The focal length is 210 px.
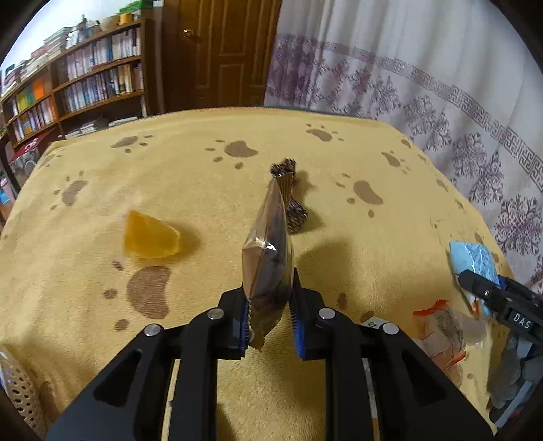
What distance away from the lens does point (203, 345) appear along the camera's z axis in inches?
2.29

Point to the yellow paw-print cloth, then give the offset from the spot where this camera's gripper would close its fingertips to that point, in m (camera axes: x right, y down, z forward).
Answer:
(204, 190), offset (-0.064, -0.066, 0.067)

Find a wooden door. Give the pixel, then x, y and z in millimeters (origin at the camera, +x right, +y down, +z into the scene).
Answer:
(218, 54), at (-364, -1177, 1084)

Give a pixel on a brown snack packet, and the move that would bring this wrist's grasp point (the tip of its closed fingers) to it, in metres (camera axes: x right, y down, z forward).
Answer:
[269, 265], offset (0.000, -0.018, -0.053)

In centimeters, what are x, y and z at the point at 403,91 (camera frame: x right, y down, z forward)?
(40.0, -39.2, 44.0)

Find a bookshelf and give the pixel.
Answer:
(74, 89)

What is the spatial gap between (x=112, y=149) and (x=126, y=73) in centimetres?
126.6

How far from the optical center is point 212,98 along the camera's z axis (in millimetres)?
1343

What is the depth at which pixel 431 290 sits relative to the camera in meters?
0.156

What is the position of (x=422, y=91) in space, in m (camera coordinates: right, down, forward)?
(0.467, -0.399, 0.415)

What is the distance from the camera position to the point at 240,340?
0.219 ft

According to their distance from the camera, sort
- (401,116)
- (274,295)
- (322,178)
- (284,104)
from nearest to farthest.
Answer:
(274,295) → (322,178) → (401,116) → (284,104)

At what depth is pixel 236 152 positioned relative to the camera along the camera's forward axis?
247mm

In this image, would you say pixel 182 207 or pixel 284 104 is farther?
pixel 284 104

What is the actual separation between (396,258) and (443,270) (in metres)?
0.077

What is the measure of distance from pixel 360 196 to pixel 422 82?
21.75 inches

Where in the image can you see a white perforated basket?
[18,393]

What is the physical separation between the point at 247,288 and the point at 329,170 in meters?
0.211

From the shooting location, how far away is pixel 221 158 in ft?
0.770

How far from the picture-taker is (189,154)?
23.3 cm

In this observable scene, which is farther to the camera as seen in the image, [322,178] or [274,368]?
[322,178]

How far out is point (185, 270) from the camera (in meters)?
0.144
